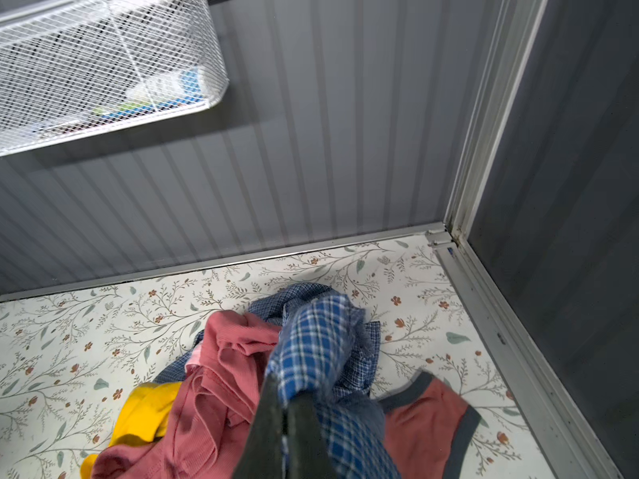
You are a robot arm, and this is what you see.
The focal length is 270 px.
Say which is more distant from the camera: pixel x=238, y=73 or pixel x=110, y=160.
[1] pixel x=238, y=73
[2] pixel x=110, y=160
[2] pixel x=110, y=160
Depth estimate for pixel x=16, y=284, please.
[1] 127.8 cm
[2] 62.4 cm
[2] 62.4 cm
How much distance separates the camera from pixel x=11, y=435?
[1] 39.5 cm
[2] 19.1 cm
[1] 39.5 cm
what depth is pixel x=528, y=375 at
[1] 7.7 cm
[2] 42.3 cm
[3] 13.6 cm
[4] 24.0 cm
[2] 42.3 cm
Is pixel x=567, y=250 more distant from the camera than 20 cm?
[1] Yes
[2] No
[1] Yes
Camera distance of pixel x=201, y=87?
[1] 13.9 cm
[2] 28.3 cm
[2] 28.3 cm
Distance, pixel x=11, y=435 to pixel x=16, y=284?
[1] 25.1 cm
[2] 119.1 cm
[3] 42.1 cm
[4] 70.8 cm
[3] 42.1 cm
